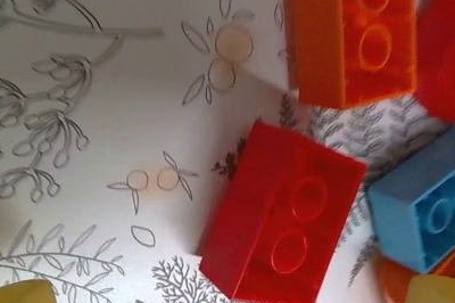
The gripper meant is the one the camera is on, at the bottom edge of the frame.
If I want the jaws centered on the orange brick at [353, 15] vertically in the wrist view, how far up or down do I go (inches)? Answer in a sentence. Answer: In end-effector coordinates, the vertical delta from the gripper's pointing axis to the orange brick at [353, 15] is 1.9 inches up.
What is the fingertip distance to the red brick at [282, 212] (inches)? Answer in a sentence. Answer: The Euclidean distance from the gripper fingertips to the red brick at [282, 212] is 1.4 inches.
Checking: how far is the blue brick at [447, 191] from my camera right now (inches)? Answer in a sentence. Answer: The blue brick at [447, 191] has a depth from the camera of 6.4 inches.
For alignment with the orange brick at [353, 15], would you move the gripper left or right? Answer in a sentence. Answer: To reach the orange brick at [353, 15], the hand has to go right.
